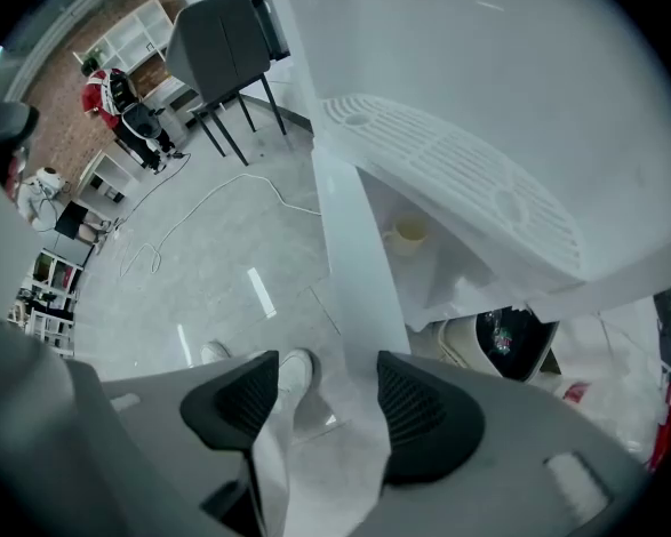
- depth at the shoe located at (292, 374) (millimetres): 418
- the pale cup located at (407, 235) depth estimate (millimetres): 396
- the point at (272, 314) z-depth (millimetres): 540
